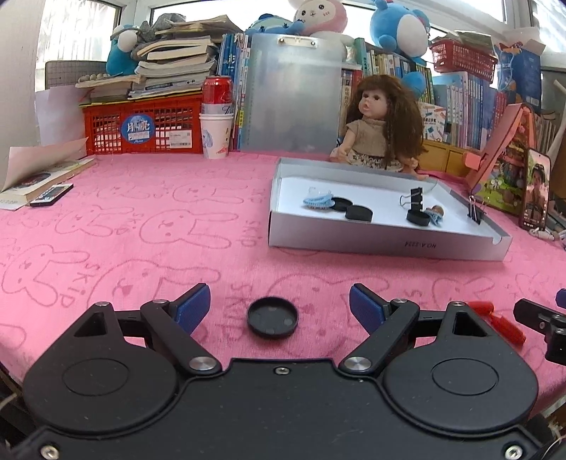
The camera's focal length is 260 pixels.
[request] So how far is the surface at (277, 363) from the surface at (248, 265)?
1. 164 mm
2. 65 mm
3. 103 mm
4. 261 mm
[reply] 1.
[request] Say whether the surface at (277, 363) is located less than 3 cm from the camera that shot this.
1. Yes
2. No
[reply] 2.
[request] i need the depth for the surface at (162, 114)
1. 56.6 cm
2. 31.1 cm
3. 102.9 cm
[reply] 1.
